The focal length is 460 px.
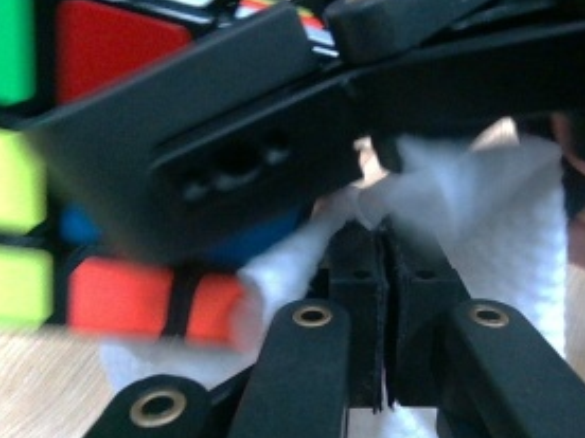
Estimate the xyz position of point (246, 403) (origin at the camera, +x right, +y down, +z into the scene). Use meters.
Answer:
(-0.006, 0.026, 0.065)

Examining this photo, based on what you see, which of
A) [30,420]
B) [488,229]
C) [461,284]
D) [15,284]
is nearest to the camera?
[15,284]

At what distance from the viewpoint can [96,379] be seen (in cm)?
18.2

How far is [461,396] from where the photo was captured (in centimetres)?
8.1

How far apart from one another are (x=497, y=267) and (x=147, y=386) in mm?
83

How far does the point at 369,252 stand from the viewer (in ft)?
0.343

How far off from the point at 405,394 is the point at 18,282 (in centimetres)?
7.2

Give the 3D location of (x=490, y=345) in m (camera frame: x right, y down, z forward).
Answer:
(0.033, 0.021, 0.074)

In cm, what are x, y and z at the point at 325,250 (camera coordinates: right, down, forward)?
(0.8, 0.8, 11.2)

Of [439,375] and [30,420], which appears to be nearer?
[439,375]

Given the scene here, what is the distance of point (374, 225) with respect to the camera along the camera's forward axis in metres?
0.121

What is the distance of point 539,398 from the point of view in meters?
0.062

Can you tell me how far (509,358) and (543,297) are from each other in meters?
0.043

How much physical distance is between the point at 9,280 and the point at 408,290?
0.066 m

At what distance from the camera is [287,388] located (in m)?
0.067

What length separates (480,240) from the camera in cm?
11.0

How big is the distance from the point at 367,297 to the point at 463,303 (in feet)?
0.061

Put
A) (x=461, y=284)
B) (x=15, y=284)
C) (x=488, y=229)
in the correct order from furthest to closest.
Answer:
(x=488, y=229) > (x=461, y=284) > (x=15, y=284)

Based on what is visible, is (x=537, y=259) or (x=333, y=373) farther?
(x=537, y=259)

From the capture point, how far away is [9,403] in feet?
0.581

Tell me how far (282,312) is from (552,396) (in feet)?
0.153

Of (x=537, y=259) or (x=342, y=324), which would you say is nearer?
(x=342, y=324)

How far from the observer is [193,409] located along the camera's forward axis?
2.71 inches
